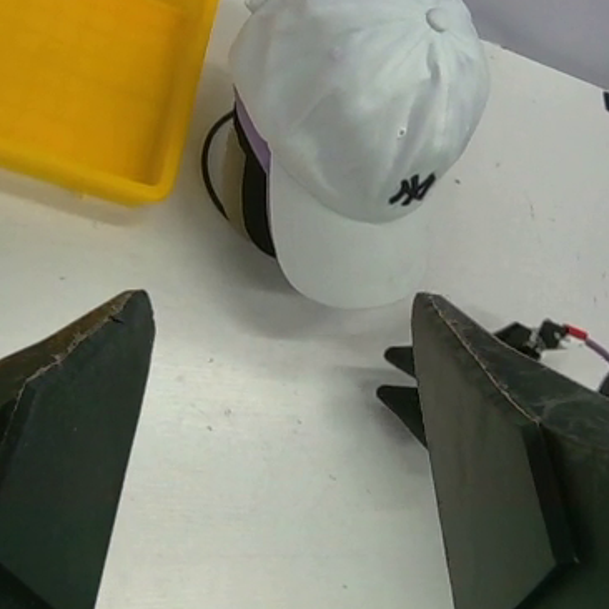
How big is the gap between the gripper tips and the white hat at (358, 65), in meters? I estimate 0.292 meters.
